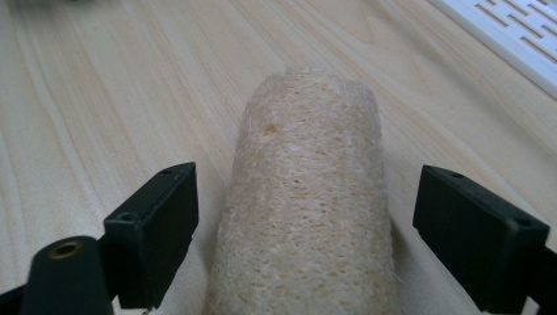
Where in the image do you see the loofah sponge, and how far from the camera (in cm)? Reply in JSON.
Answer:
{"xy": [305, 197], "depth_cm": 6.6}

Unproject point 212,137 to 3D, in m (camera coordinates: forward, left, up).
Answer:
(0.128, 0.029, 0.010)

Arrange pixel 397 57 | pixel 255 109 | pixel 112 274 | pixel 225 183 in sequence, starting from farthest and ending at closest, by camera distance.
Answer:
pixel 397 57, pixel 225 183, pixel 255 109, pixel 112 274

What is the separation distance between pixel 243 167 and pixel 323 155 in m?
0.02

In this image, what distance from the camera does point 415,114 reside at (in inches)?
5.30

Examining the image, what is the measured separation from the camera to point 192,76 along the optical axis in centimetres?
14.2

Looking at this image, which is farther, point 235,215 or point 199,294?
point 199,294

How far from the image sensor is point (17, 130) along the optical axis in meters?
0.13

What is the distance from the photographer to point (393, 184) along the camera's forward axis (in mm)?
119

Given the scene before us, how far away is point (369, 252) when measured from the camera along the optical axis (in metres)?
0.06

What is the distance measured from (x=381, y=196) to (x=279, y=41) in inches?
4.35

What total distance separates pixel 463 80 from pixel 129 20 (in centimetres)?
18.3

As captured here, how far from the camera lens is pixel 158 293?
69 millimetres

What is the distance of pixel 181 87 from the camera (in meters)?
0.14

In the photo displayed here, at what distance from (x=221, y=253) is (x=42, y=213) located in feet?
0.29

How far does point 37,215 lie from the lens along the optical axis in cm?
11.2

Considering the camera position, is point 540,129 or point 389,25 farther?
point 389,25

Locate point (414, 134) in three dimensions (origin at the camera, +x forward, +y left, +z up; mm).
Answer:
(130, -63, 11)
